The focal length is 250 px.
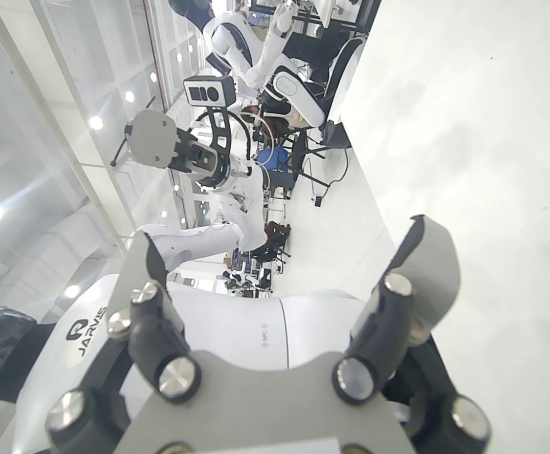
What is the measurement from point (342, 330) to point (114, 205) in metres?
5.463

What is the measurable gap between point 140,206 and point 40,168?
7.095 ft

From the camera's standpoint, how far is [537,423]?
14.2cm

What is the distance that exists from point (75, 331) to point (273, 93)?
1784mm

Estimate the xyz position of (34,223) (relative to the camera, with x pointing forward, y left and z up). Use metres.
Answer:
(3.525, 3.739, 0.062)

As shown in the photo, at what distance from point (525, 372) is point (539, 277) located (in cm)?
6.3

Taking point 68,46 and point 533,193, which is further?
point 68,46

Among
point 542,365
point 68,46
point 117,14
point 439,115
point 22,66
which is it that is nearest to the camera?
point 542,365

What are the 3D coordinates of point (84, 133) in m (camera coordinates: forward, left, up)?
(3.552, 3.008, 1.491)

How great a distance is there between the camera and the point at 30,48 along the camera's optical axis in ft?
8.905

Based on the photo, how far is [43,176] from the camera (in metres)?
3.487

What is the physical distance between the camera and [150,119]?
0.777ft

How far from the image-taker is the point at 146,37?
4792 millimetres

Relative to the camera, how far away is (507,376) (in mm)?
161

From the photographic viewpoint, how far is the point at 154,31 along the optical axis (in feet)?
15.803

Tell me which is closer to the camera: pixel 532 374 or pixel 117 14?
pixel 532 374

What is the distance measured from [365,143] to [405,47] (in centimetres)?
13.9

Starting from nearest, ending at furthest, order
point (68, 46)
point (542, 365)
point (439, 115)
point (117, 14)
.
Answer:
point (542, 365), point (439, 115), point (68, 46), point (117, 14)

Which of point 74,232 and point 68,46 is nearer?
point 68,46

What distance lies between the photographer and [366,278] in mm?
1677

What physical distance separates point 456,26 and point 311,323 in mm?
451

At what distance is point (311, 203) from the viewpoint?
3.374m

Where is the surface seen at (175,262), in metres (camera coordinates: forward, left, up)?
(0.617, 0.263, -0.093)
